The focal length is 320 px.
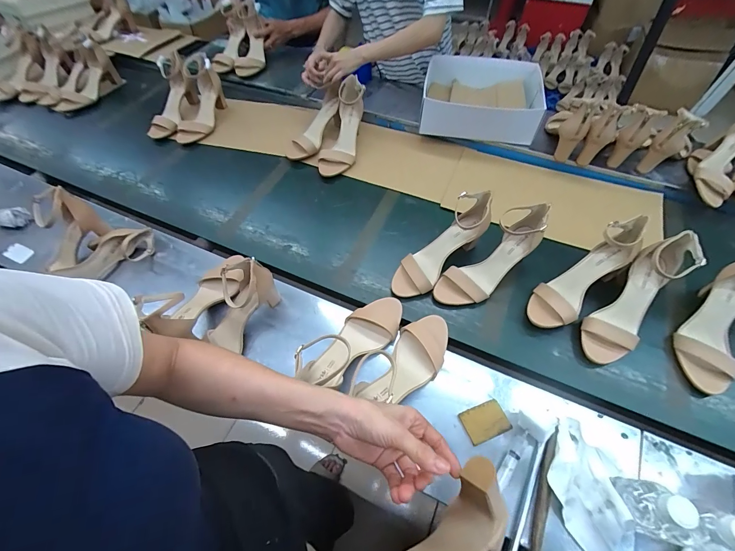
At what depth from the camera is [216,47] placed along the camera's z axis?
4.494 ft

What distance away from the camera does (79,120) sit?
48.40 inches

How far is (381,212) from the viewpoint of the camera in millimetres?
873

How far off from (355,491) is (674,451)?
0.98m

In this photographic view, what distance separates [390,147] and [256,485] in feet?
3.01

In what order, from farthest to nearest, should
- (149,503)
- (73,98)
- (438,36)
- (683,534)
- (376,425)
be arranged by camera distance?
(73,98), (438,36), (683,534), (376,425), (149,503)

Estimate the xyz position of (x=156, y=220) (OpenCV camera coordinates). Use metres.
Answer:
(-0.573, -0.150, 0.872)

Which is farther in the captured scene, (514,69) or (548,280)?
(514,69)

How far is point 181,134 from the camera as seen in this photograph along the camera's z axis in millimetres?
1071

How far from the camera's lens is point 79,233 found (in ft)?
2.50

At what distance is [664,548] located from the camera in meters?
0.46

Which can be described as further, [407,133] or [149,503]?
[407,133]

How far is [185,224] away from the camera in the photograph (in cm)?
86.5

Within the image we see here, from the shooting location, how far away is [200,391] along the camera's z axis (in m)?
0.34

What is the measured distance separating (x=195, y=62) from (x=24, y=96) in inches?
31.07

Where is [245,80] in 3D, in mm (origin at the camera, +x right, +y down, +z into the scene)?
(-457, -732, 1205)

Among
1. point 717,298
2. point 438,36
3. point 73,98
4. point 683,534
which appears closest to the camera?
point 683,534

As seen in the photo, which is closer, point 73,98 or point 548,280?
point 548,280

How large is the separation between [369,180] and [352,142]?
7.36 inches

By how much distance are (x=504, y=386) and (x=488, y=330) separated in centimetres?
13.7

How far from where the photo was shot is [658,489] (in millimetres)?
417

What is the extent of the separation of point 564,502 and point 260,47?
1695 millimetres

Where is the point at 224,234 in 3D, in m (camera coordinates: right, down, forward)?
(-0.377, -0.107, 0.843)
